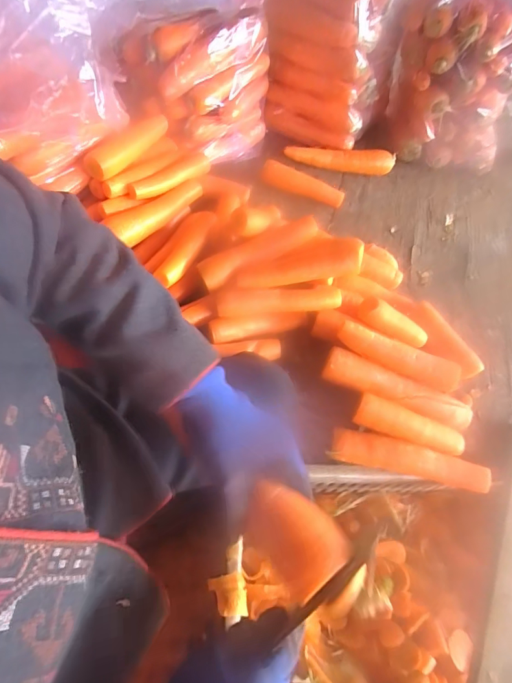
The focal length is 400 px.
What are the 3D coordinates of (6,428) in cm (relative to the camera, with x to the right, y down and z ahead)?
(-13.0, 4.5, 20.7)

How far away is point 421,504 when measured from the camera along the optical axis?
0.650 metres

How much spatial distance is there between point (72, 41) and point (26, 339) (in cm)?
41.8

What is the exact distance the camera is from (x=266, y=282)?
60.5 cm

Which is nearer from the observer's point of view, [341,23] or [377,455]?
[377,455]

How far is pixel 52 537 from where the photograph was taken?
215 millimetres

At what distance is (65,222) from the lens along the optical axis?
306 mm

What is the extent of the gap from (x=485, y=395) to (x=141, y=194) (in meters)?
0.636

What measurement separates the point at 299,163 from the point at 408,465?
627mm

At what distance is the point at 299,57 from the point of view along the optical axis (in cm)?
79.7

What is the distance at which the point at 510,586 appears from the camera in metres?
0.486

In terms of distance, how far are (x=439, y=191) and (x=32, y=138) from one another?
764 millimetres

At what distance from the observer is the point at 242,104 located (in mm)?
746

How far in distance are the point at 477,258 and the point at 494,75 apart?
0.324 m

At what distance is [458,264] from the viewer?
768 mm

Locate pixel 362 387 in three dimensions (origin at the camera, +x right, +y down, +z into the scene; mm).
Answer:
(150, 63, 579)

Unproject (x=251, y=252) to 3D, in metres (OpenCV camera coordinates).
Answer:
(-0.007, -0.143, 0.631)

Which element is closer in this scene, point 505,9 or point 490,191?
point 505,9

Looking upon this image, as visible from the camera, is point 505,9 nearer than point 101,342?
No

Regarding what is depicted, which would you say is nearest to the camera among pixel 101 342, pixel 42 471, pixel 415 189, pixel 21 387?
pixel 21 387

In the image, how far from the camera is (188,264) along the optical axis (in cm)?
62.8

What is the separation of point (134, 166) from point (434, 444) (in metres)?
0.637

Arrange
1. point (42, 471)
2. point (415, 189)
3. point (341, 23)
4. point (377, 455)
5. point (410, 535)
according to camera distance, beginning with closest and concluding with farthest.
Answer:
point (42, 471), point (377, 455), point (410, 535), point (341, 23), point (415, 189)
